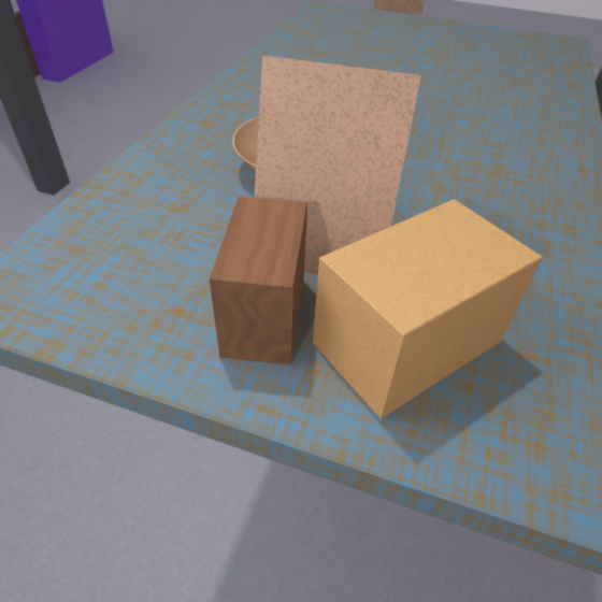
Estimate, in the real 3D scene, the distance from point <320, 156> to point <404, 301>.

15 centimeters

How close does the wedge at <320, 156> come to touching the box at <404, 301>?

2 centimeters

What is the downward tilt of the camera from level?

45 deg

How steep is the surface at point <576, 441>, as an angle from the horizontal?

0 deg

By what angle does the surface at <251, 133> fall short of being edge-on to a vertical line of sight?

37 deg

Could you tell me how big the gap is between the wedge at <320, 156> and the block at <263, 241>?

1 centimeter

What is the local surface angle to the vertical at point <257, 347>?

0 deg

